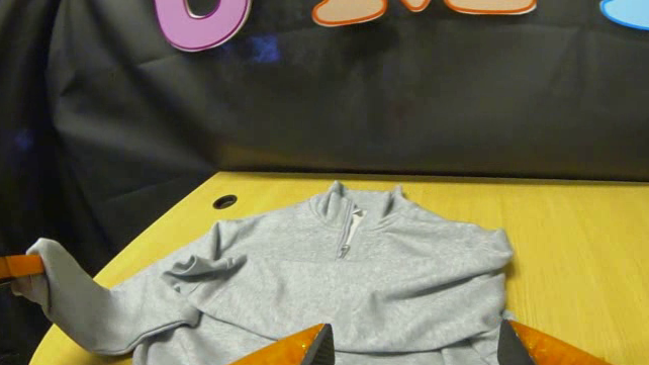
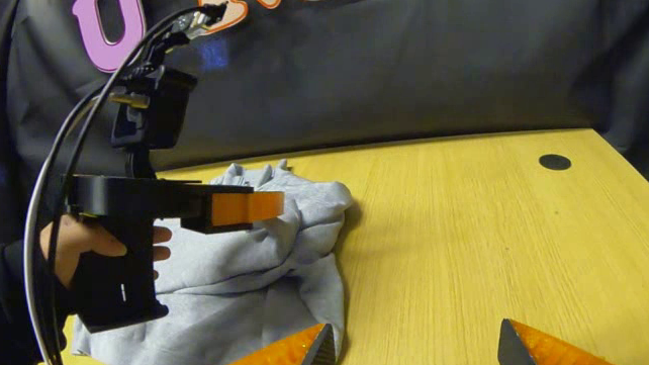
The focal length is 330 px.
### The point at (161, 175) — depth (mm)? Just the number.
854

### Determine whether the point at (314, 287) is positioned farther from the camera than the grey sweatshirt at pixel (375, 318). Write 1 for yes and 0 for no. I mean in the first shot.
1

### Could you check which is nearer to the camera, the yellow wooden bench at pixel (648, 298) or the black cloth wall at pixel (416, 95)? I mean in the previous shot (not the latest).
yellow wooden bench

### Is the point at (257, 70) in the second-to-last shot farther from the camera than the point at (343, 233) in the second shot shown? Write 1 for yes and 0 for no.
1

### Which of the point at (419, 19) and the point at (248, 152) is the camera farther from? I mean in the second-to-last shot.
point at (248, 152)

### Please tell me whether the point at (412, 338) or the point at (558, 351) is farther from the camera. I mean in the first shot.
point at (412, 338)

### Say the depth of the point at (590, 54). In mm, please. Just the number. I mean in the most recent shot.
422

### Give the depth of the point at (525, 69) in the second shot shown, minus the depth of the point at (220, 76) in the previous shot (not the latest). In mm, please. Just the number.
-130

